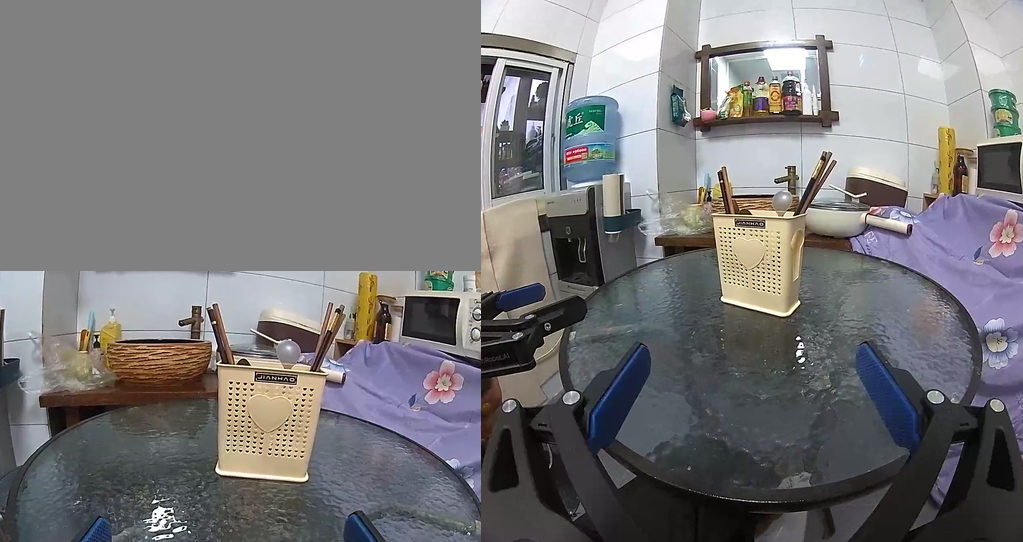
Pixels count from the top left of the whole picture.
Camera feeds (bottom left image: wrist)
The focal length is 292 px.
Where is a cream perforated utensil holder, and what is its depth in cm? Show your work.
Pixel: (268, 423)
Edges: (219, 416), (317, 424)
Size in pixels = √((317 - 219)² + (424 - 416)²) = 98 px
True size ≈ 13.1 cm
Depth = focal length · true size / size in pixels = 292 · 13.1 / 98 = 39.0 cm
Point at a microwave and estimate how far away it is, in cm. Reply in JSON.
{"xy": [443, 319], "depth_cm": 82.9}
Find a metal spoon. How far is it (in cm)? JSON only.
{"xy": [289, 350], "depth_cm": 40.8}
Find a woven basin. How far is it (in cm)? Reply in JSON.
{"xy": [158, 359], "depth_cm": 87.3}
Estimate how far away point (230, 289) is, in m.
1.241
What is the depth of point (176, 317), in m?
1.237
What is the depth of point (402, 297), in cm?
107.5
